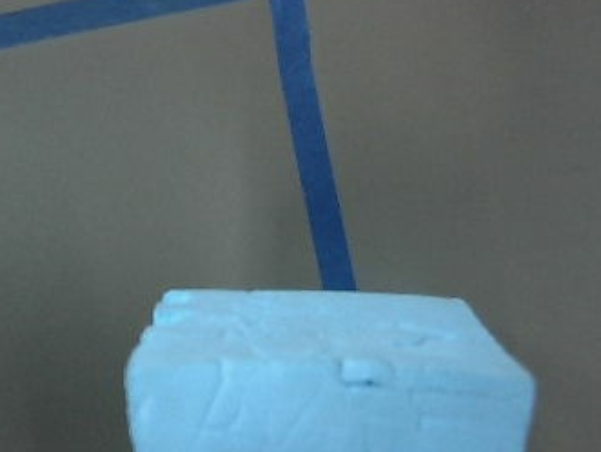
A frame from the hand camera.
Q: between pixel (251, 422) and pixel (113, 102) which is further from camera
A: pixel (113, 102)
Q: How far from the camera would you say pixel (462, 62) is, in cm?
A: about 25.4 cm
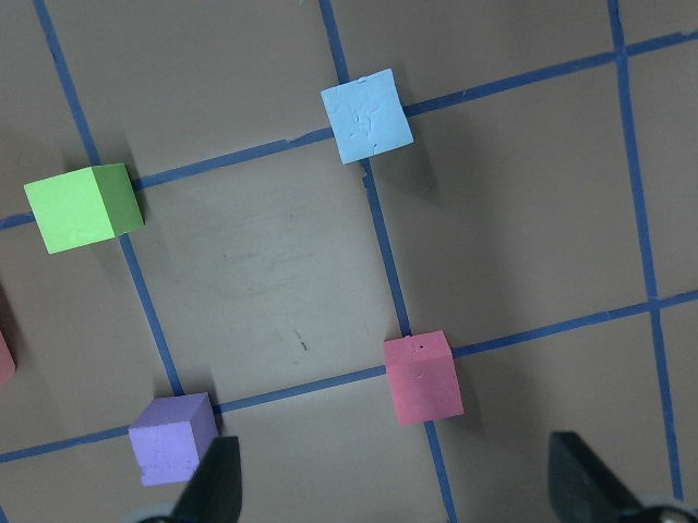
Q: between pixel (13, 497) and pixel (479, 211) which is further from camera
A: pixel (13, 497)
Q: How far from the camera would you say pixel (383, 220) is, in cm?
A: about 47.8 cm
